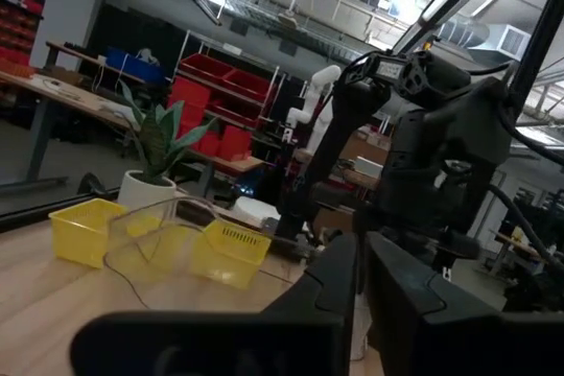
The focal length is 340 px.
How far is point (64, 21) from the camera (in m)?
3.87
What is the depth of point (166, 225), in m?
0.57
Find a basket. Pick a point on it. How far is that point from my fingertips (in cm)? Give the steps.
Where the fingertips would meet: at (364, 250), depth ~ 11.0 cm
Basket: at (74, 225), depth ~ 44.9 cm
Ahead = object depth - fingertip depth = 44.9 - 11.0 = 33.9 cm
Right of the fingertips ~ -35.7 cm
Down from the fingertips ~ 2.7 cm
Straight-line distance = sqrt(ahead**2 + right**2 + down**2) = sqrt(33.9**2 + (-35.7)**2 + 2.7**2) = 49.3 cm
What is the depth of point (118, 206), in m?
0.56
